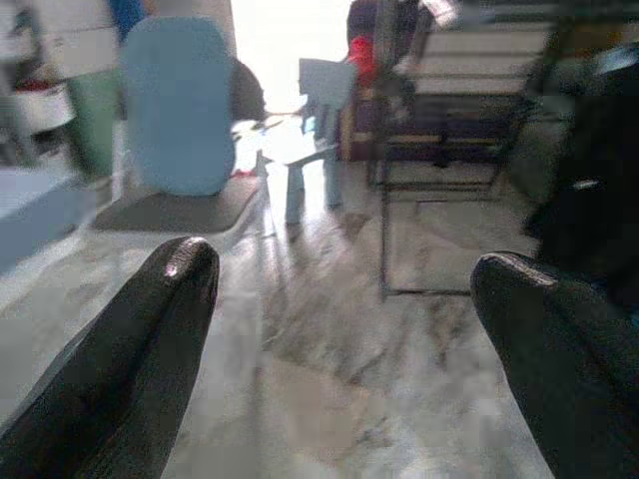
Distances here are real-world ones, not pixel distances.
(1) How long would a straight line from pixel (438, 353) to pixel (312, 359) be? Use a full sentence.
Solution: In the real scene, pixel (438, 353) and pixel (312, 359) are separated by 34.0 cm, point to point.
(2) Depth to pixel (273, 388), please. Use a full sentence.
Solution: Along the camera's viewing axis, pixel (273, 388) is 100.7 cm out.
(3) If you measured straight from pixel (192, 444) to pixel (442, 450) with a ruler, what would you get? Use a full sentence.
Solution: Measured in 3D, the distance from pixel (192, 444) to pixel (442, 450) is 54.6 cm.
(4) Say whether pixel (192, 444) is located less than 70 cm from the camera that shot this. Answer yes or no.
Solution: No.
